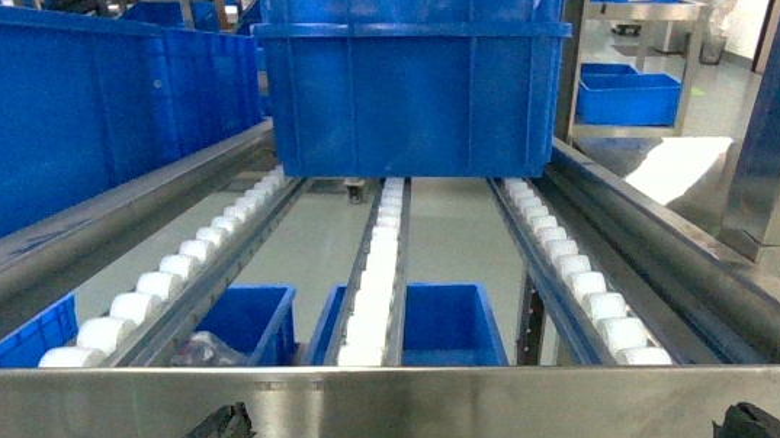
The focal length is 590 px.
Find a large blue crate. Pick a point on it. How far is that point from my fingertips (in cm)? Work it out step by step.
Where the fingertips would meet: pixel (480, 421), depth ~ 10.1 cm
Large blue crate: pixel (379, 99), depth ~ 65.0 cm
Ahead = object depth - fingertip depth = 65.0 - 10.1 = 54.9 cm
Right of the fingertips ~ -6.3 cm
Down from the fingertips ~ -23.6 cm
Distance = sqrt(ahead**2 + right**2 + down**2) = sqrt(54.9**2 + (-6.3)**2 + (-23.6)**2) = 60.1 cm
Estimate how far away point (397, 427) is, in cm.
24.0
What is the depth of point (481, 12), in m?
0.613
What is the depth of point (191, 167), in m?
0.634
